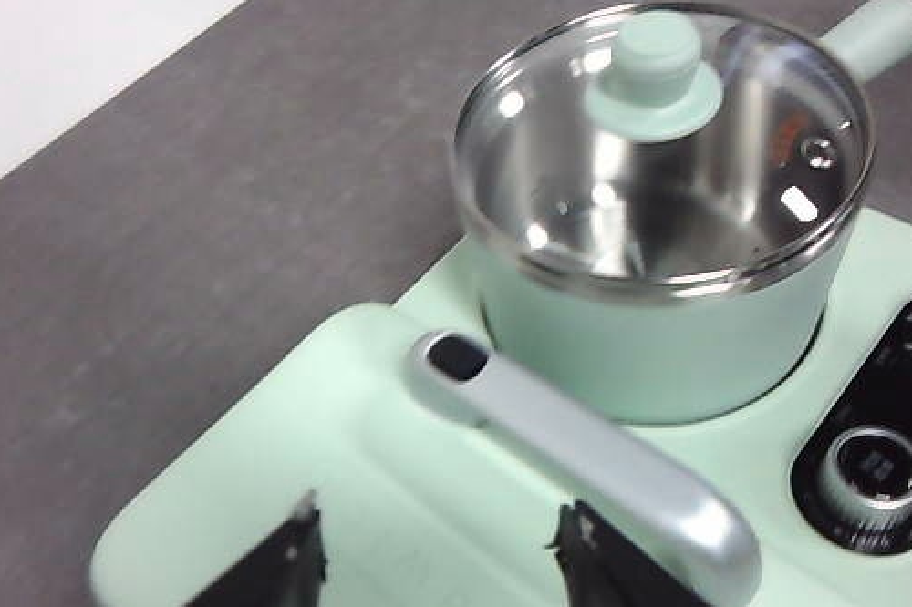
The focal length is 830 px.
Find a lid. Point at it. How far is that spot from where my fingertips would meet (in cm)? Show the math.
Where the fingertips would meet: at (449, 531), depth ≈ 12.3 cm
Lid: at (661, 150), depth ≈ 32.3 cm
Ahead = object depth − fingertip depth = 32.3 − 12.3 = 20.0 cm
Right of the fingertips ≈ 8.4 cm
Down from the fingertips ≈ -10.1 cm
Distance = √(ahead² + right² + down²) = √(20.0² + 8.4² + (-10.1)²) = 23.9 cm
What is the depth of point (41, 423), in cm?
47.6
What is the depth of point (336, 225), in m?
0.530
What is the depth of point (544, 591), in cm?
28.1
